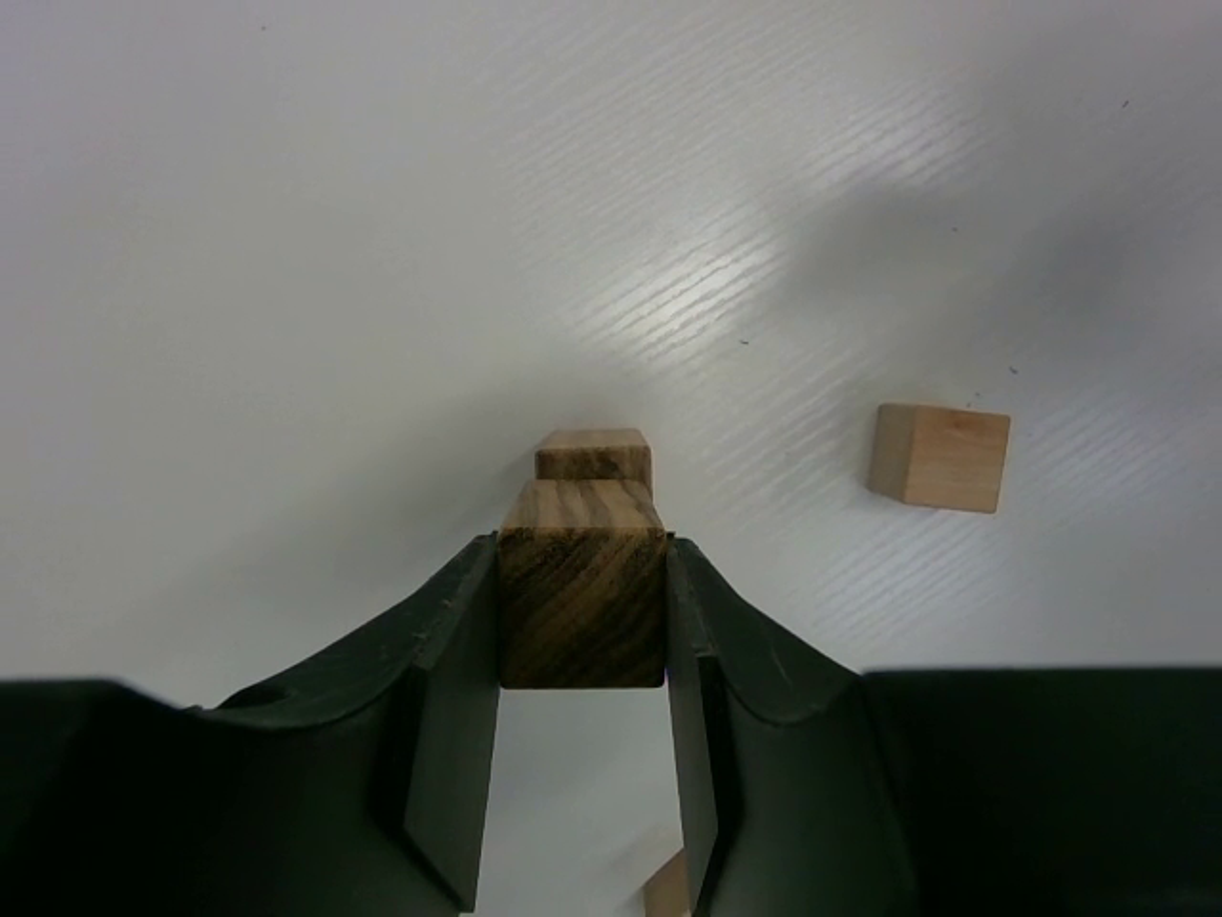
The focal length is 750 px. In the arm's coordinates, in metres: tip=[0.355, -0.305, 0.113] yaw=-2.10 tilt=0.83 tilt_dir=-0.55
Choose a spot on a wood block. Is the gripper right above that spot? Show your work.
Wood block: at (583, 543)
Spot straight below the gripper: (584, 552)
Offset right in the image: about 0.000 m
Offset up in the image: about 0.004 m
Image right, in the arm's axes = (cos(yaw), sin(yaw)) = (cos(-2.10), sin(-2.10)) = (-0.505, -0.863)
Image up, in the arm's axes = (-sin(yaw), cos(yaw)) = (0.863, -0.505)
Move = offset right * image right + offset up * image up = 0.000 * (-0.505, -0.863) + 0.004 * (0.863, -0.505) = (0.003, -0.002) m
New position = tip + move = (0.355, -0.305) + (0.003, -0.002) = (0.358, -0.307) m
Length of the move = sqrt(0.003^2 + (-0.002)^2) = 0.004 m
Lined up (within 0.02 m)? 0.004 < 0.02, so yes
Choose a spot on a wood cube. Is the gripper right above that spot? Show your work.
Wood cube: at (569, 453)
Spot straight below the gripper: (584, 552)
Offset right in the image: about -0.005 m
Offset up in the image: about 0.018 m
Image right, in the arm's axes = (cos(yaw), sin(yaw)) = (cos(-2.10), sin(-2.10)) = (-0.505, -0.863)
Image up, in the arm's axes = (-sin(yaw), cos(yaw)) = (0.863, -0.505)
Move = offset right * image right + offset up * image up = -0.005 * (-0.505, -0.863) + 0.018 * (0.863, -0.505) = (0.018, -0.005) m
New position = tip + move = (0.355, -0.305) + (0.018, -0.005) = (0.373, -0.310) m
Length of the move = sqrt(0.018^2 + (-0.005)^2) = 0.019 m
Lined up (within 0.02 m)? 0.019 < 0.02, so yes
